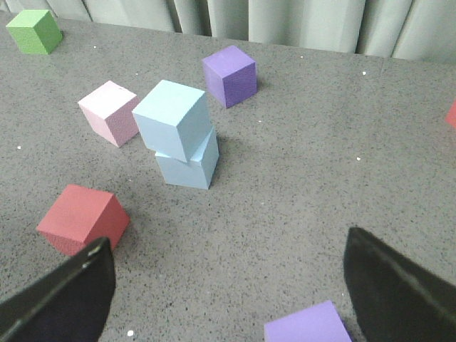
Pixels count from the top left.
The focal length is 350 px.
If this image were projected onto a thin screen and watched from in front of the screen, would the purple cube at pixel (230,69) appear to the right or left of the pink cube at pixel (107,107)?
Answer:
right
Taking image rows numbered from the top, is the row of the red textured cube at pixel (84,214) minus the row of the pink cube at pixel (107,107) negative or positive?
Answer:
positive
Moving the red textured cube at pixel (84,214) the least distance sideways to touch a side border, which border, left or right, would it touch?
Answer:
left
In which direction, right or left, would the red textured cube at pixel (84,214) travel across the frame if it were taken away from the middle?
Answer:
left
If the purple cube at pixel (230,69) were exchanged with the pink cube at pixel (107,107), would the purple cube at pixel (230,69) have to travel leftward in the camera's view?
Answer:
yes
